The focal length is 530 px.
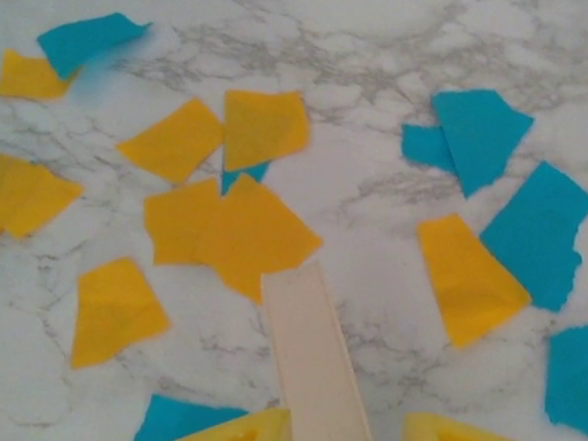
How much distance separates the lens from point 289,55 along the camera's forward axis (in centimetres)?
38.3

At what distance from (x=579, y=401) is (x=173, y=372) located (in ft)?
0.702

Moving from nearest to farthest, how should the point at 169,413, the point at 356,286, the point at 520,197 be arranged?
the point at 169,413
the point at 356,286
the point at 520,197

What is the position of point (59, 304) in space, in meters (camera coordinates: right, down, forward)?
(-0.129, 0.046, 0.302)

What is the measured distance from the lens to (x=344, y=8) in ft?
1.322

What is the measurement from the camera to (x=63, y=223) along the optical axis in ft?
1.070

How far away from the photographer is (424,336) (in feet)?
0.922

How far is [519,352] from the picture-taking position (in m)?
0.274

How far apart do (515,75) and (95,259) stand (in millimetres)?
305

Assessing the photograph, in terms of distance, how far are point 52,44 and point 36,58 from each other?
1.5 centimetres

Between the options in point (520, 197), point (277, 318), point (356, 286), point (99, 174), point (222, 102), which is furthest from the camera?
point (222, 102)

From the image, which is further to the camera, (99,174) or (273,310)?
(99,174)

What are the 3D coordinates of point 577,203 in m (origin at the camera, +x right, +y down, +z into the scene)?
(0.178, -0.011, 0.314)

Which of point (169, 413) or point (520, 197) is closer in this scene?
point (169, 413)

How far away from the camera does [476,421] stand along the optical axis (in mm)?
259

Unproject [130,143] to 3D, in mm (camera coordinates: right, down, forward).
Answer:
(-104, -49, 351)

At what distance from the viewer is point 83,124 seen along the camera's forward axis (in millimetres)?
361

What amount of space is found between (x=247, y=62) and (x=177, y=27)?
0.064 metres

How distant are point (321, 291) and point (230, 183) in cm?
17.7

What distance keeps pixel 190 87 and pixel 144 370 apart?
193mm

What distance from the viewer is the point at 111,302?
30.1cm

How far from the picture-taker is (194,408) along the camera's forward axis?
0.271m
